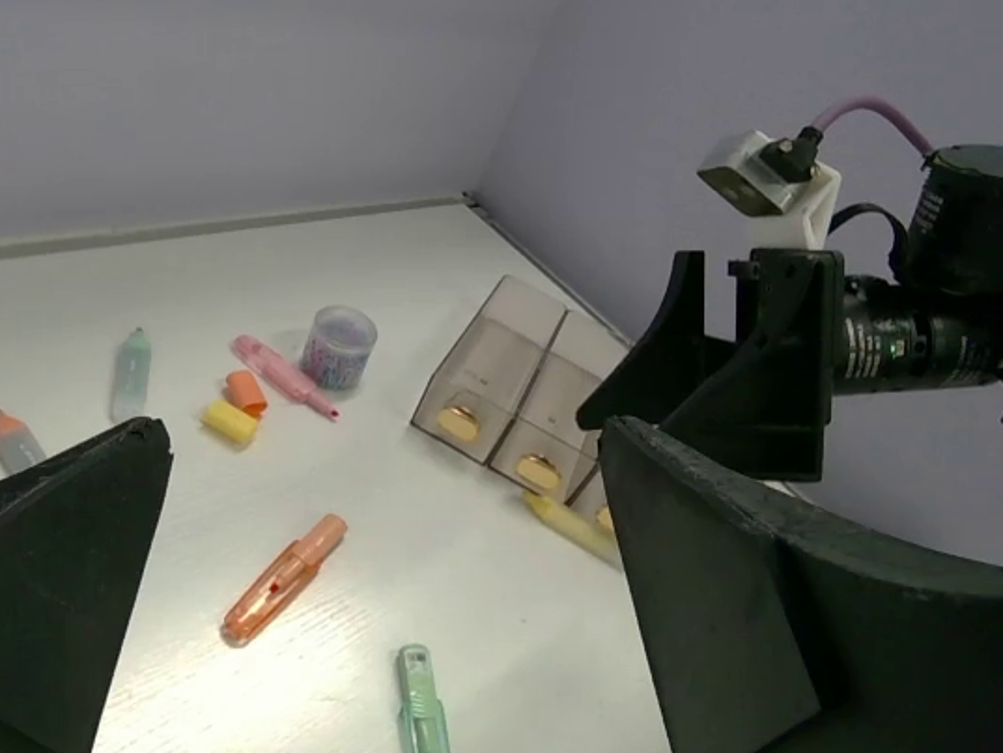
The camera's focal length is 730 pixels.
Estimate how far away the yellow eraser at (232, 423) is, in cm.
58.4
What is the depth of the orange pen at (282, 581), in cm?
51.0
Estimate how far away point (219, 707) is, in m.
0.42
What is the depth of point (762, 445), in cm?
32.4
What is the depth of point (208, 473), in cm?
54.3
